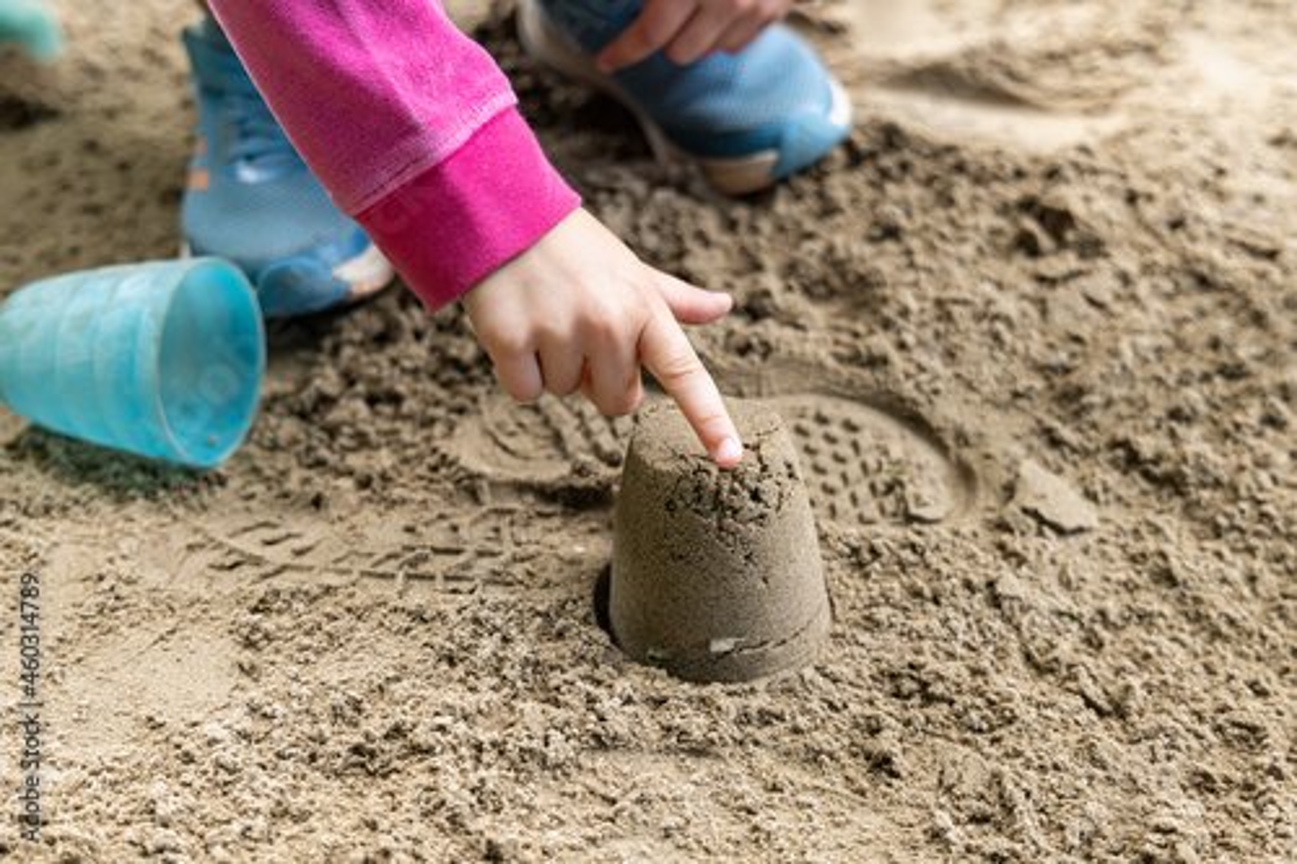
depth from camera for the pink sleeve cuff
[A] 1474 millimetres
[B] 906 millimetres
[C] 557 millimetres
C

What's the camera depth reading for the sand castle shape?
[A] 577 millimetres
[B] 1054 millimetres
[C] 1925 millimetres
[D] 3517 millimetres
A

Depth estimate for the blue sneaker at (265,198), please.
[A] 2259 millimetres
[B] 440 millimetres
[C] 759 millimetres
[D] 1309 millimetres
C

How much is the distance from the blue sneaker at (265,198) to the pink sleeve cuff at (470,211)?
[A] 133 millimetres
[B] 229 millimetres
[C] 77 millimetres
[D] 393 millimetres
B

